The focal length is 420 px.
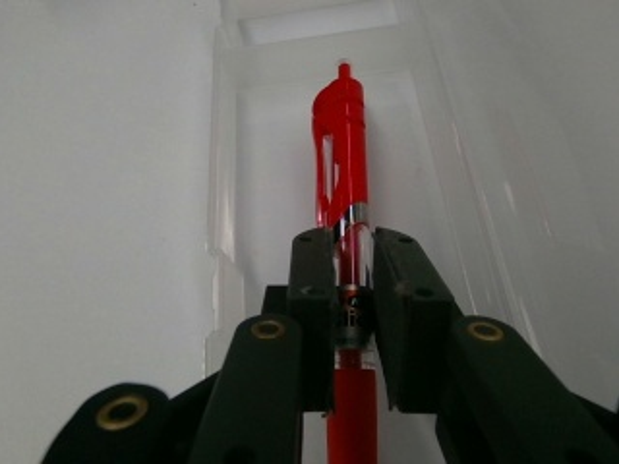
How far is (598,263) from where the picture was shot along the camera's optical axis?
0.388ft

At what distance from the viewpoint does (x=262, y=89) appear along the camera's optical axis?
160 mm

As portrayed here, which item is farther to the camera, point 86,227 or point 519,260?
point 86,227

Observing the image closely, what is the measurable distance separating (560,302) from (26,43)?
234mm

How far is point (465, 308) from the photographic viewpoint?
117mm

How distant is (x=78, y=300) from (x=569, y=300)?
14.5cm

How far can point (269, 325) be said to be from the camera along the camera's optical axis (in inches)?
2.66

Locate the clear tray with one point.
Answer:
[287,87]

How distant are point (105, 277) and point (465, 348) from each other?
11.4cm

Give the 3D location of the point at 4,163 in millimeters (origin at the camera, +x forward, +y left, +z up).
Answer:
(158, 116, 26)

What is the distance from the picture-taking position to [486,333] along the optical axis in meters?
0.066

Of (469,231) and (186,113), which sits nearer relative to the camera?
(469,231)

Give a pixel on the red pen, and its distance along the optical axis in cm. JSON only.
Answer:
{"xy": [343, 182], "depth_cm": 9.8}

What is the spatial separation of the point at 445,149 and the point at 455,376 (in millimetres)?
95

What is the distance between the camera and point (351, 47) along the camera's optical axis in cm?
16.4

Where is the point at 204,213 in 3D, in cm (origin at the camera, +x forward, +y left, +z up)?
(14.0, 3.5, 0.6)

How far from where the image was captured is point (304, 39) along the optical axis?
169 mm

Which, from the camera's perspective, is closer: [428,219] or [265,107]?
[428,219]

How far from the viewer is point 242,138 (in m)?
0.151
